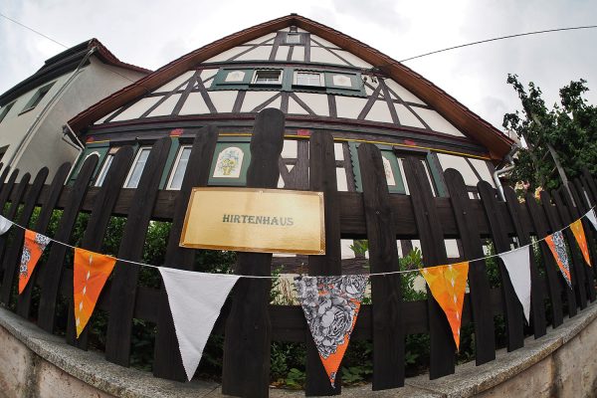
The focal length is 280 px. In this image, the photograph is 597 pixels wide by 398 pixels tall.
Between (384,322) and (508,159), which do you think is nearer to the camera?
(384,322)

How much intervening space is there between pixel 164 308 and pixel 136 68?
13599 mm

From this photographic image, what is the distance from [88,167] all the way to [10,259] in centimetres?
135

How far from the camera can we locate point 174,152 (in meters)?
7.11

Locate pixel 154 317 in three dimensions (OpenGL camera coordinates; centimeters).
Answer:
(-84, -70, -163)

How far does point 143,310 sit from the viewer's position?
1.67 meters

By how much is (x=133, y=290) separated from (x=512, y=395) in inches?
94.5

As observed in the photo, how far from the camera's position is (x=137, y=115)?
809 centimetres

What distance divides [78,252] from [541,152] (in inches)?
640

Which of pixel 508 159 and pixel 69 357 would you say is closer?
pixel 69 357

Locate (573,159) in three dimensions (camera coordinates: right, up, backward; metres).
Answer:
(10.43, 1.49, -10.57)

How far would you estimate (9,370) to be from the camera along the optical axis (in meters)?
2.08

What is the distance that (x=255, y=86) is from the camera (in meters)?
7.98

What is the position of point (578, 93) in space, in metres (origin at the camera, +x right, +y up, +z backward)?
(12.11, 4.58, -12.05)

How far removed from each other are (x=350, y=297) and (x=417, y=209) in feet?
2.41

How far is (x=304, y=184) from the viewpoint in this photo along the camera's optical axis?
7.01 m

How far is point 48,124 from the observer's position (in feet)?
31.0

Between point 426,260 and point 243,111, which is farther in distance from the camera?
point 243,111

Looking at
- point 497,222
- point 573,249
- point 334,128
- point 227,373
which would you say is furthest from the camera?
point 334,128

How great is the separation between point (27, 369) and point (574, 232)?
4.93 metres

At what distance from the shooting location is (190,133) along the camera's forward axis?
285 inches

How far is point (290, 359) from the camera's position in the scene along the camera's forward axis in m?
1.89

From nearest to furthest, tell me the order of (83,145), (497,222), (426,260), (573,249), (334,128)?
(426,260) → (497,222) → (573,249) → (334,128) → (83,145)
